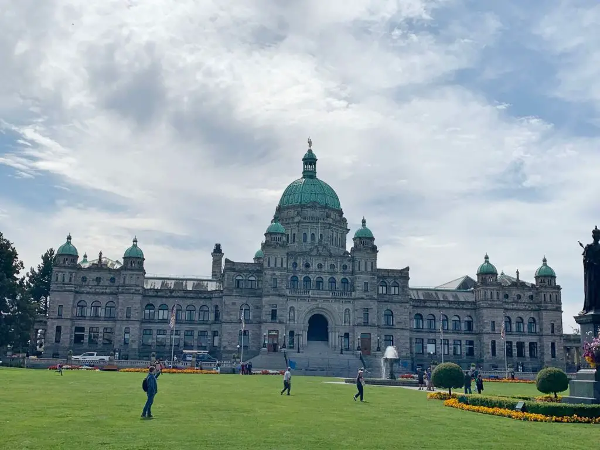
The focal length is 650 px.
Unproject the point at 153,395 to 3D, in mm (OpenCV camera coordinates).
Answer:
(-5961, 6936, 26219)

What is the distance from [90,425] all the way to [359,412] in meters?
13.2

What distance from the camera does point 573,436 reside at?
23.7 metres

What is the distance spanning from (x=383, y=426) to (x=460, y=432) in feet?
9.76

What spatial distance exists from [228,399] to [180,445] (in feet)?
52.4

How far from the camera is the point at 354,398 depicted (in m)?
39.6

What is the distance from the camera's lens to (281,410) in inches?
1200

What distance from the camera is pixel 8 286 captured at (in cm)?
7731

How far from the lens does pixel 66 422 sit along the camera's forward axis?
23.7 metres

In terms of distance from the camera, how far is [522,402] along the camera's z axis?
101 ft

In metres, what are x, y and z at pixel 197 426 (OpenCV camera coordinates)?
(-3.77, 7.44, 23.80)

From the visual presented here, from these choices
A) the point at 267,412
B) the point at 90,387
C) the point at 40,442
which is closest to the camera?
the point at 40,442

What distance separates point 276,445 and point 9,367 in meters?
60.8

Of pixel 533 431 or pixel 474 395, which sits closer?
pixel 533 431

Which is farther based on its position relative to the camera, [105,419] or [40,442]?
[105,419]

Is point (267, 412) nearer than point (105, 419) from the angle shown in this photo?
No

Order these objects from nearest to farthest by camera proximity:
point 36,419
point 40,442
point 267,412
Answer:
point 40,442, point 36,419, point 267,412

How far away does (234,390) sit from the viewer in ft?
141

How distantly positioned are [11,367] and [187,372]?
20.3 meters

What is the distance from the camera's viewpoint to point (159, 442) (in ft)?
65.5

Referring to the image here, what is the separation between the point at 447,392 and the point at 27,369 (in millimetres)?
46461

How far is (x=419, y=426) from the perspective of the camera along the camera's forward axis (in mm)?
25688

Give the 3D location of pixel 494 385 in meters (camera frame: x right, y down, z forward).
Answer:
(18.78, 15.55, 62.44)
